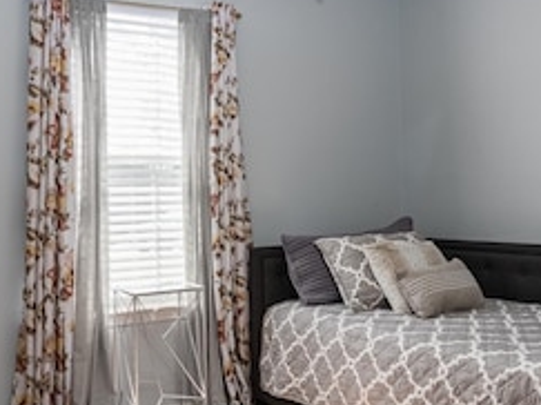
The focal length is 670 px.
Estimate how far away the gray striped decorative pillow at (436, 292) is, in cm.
292.6
